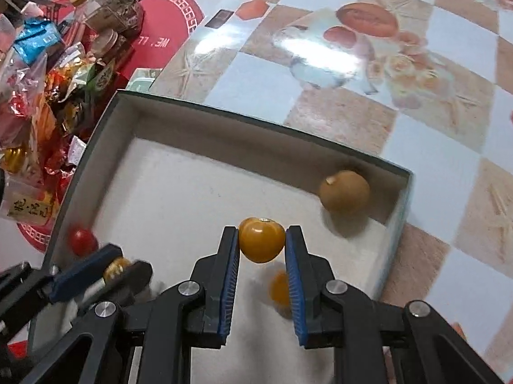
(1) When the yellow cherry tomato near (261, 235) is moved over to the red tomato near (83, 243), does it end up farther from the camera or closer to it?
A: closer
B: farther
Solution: B: farther
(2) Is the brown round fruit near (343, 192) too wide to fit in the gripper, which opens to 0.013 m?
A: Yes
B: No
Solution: A: Yes
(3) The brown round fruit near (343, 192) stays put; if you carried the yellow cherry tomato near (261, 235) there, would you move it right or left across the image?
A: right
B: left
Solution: A: right
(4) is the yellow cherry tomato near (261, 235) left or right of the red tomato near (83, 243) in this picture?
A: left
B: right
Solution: B: right
